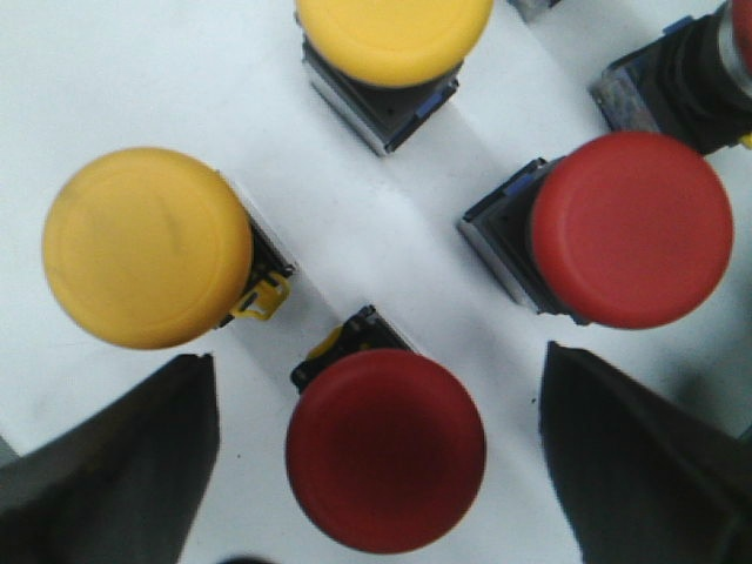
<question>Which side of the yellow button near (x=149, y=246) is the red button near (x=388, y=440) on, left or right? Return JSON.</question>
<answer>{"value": "right"}</answer>
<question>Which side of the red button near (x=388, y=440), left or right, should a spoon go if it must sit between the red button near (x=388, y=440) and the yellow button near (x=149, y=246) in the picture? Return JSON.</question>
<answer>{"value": "left"}</answer>
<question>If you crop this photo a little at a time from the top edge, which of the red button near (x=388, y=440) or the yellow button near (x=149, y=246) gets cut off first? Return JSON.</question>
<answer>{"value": "the yellow button"}</answer>
